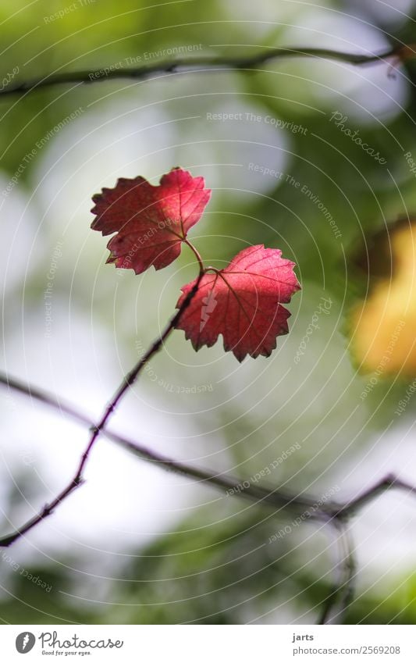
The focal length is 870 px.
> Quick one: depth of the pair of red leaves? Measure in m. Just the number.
0.39
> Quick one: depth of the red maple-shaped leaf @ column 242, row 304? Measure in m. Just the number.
0.39
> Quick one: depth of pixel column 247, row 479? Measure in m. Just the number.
0.49
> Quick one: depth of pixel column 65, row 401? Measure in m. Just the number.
0.45
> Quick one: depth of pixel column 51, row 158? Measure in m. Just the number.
0.49
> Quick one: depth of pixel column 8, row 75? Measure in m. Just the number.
0.47
